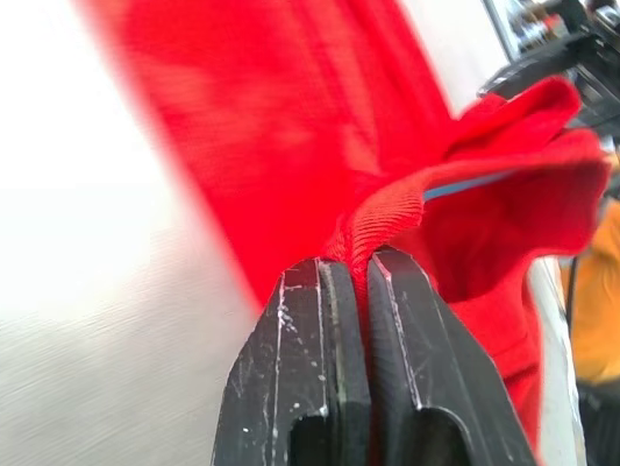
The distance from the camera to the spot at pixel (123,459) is 3.0 inches.
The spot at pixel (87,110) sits 3.6 inches from the camera.
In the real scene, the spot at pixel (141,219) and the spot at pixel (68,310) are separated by 0.9 inches, point to point.
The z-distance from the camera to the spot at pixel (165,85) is 3.9 inches.
